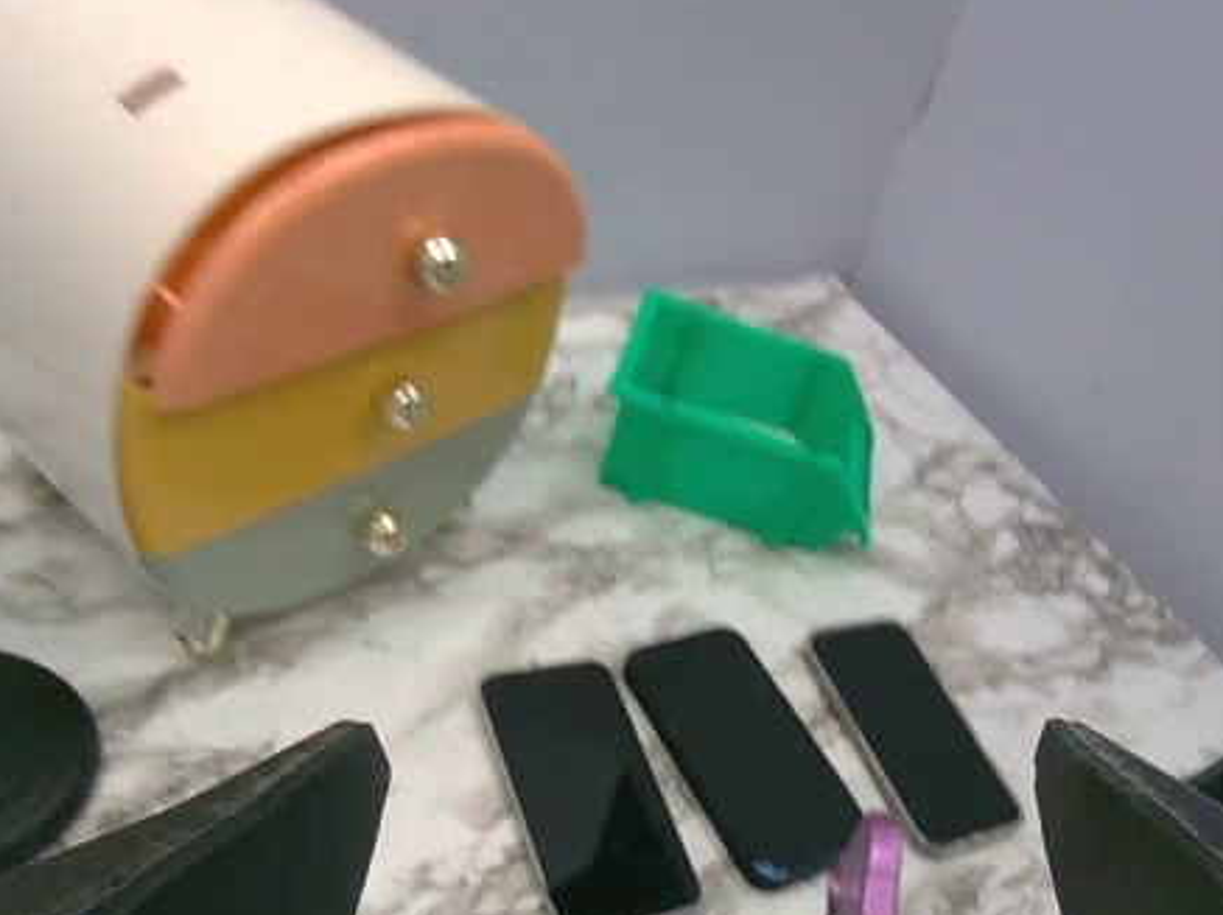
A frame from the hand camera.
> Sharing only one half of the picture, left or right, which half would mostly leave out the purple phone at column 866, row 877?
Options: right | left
left
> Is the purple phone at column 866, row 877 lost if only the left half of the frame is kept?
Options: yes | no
yes
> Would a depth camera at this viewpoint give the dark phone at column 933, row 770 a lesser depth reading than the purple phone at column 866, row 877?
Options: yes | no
no
